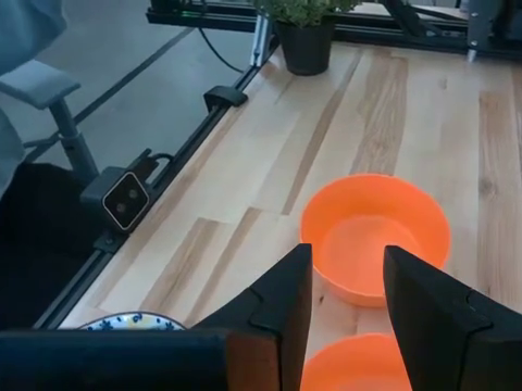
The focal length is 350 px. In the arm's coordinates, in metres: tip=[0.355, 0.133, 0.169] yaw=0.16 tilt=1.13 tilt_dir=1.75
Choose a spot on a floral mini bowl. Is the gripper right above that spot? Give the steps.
Floral mini bowl: pixel (128, 320)
Where the gripper would land: below the picture
Error right in the picture ≈ -0.138 m
Error up in the picture ≈ 0.040 m
Picture right, in the arm's axes = (cos(yaw), sin(yaw)) = (cos(0.16), sin(0.16)) = (0.987, 0.159)
Picture up, in the arm's axes = (-sin(yaw), cos(yaw)) = (-0.159, 0.987)
Move = error right × picture right + error up × picture up = -0.138 × (0.987, 0.159) + 0.040 × (-0.159, 0.987) = (-0.143, 0.018) m
New position = tip + move = (0.355, 0.133) + (-0.143, 0.018) = (0.212, 0.151) m
Length of the move = √((-0.143)² + 0.018²) = 0.144 m
Lined up (within 0.02 m)? 0.144 ≥ 0.02, so no
